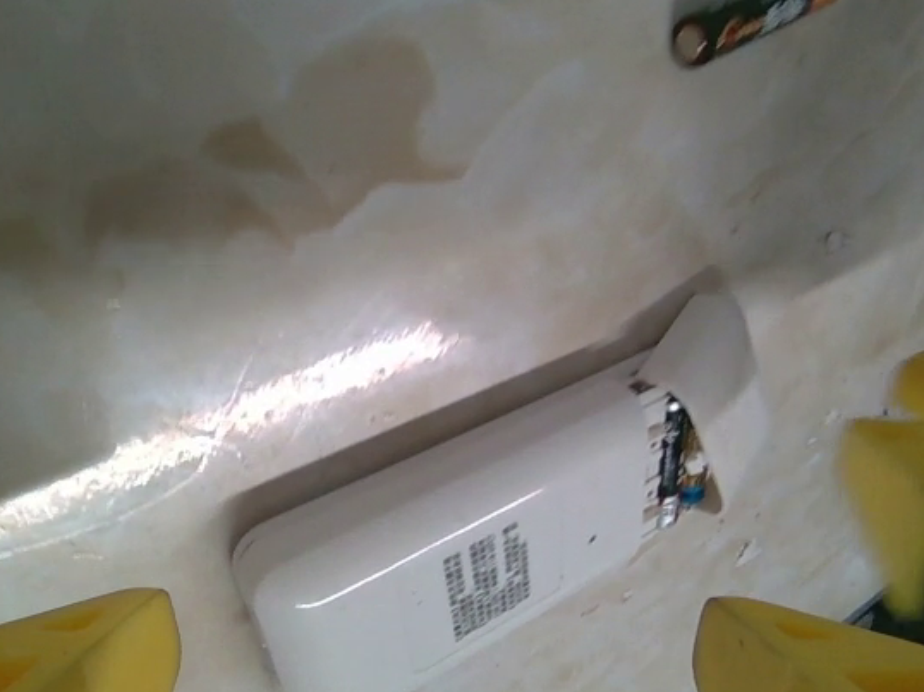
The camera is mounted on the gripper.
(1) Of the loose battery located at <758, 12> or the remote located at <461, 564>, which one would someone be wrong to call the one on the right in this photo?
[A] the remote
[B] the loose battery
Solution: [A] the remote
(2) Which way should I slide the crop box to centre the loose battery located at <758, 12>, right or left?
[A] right
[B] left
Solution: [A] right
